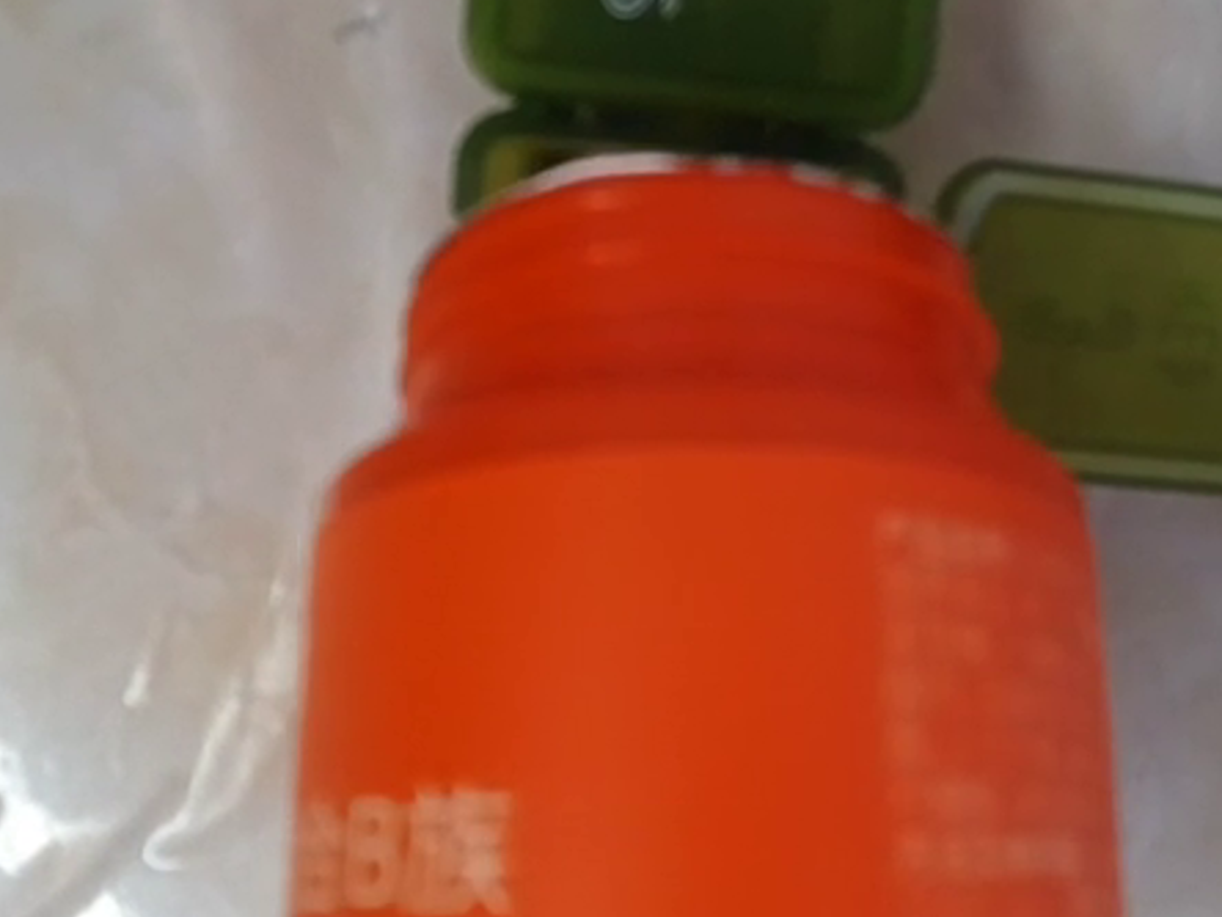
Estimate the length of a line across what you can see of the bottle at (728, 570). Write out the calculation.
Physical size ≈ 4.5 cm
Edge pixels: (317, 570), (1091, 570)
Size in pixels = 1091 - 317 = 774 px
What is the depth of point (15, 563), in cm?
13.5
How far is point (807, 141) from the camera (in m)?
0.12
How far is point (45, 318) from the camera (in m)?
0.13
